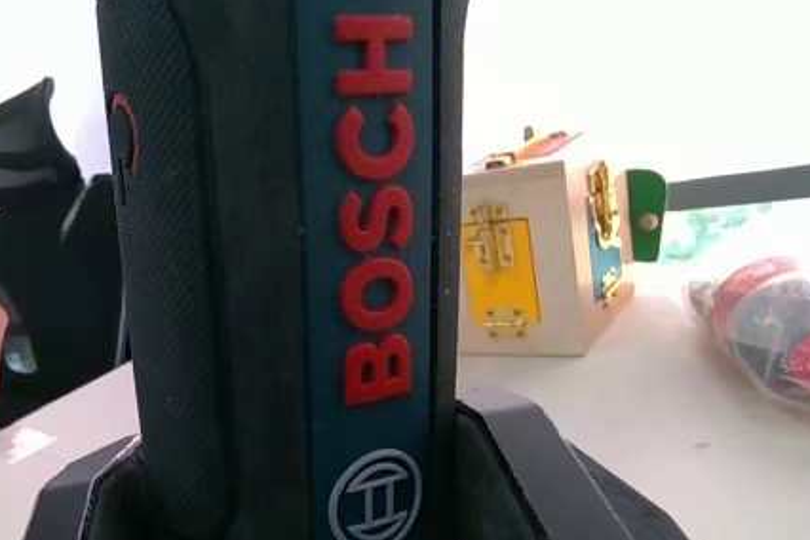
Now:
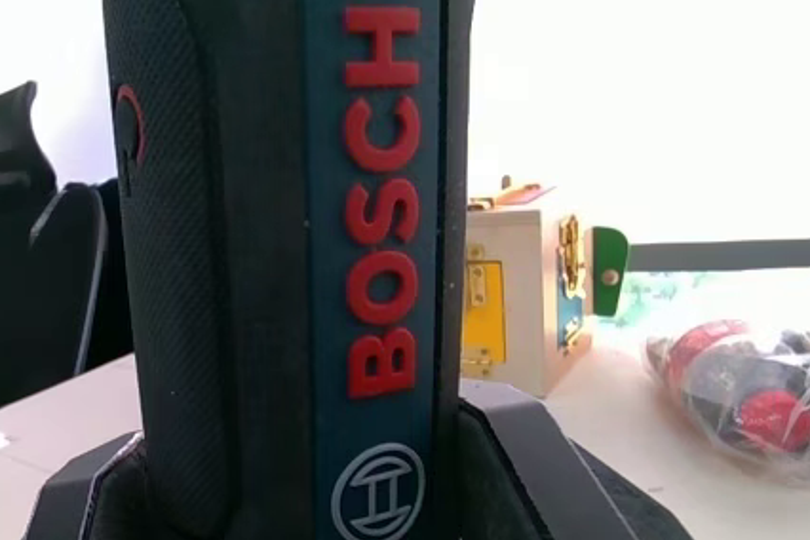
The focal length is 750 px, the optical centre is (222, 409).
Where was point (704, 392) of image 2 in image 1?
[750, 338]
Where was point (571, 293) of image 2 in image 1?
[605, 243]
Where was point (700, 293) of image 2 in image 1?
[750, 228]
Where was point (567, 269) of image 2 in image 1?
[599, 218]
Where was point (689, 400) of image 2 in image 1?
[735, 347]
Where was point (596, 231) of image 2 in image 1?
[629, 174]
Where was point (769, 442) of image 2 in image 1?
out of view
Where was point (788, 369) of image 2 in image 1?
out of view
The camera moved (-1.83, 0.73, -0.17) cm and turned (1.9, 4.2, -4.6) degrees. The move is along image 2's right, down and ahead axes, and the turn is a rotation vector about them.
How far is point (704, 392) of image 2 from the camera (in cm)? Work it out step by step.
Same point in image 1: (750, 338)
Lens distortion: too large to triangulate
Estimated depth: about 42.9 cm
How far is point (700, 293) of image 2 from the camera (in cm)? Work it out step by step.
Same point in image 1: (750, 228)
Lens distortion: too large to triangulate
Estimated depth: about 67.6 cm
